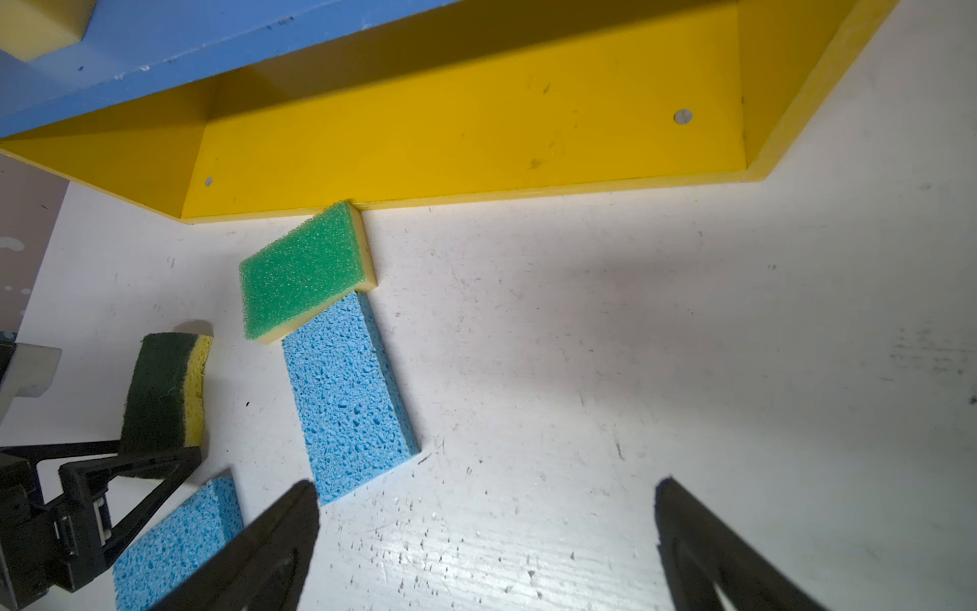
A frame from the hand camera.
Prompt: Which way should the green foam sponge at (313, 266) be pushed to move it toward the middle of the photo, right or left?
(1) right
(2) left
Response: 1

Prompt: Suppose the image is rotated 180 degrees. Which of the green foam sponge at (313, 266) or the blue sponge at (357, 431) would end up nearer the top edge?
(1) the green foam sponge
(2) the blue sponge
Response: 2

